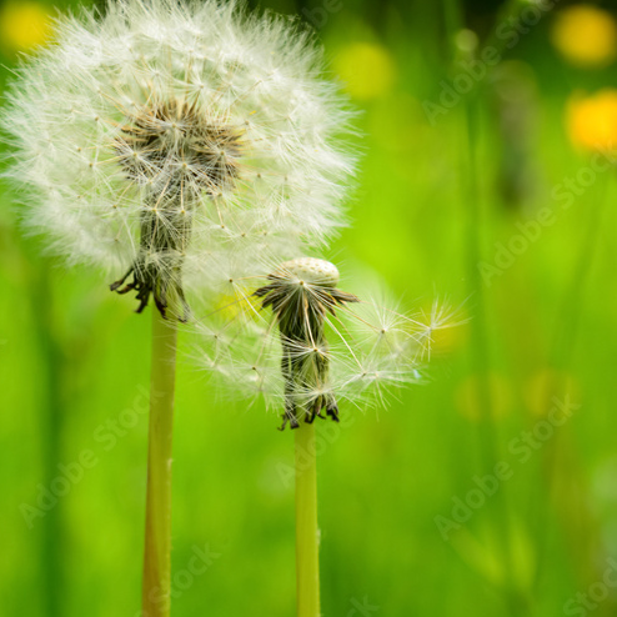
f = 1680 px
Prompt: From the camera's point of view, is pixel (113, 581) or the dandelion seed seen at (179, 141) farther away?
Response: Pixel (113, 581) lies farther out.

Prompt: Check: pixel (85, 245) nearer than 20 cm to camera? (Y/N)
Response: N

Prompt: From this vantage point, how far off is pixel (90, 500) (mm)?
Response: Estimated at 436 mm.

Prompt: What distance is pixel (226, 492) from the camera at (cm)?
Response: It's 45.2 cm away.

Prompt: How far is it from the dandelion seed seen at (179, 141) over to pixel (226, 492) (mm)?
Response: I'd say 221 mm.

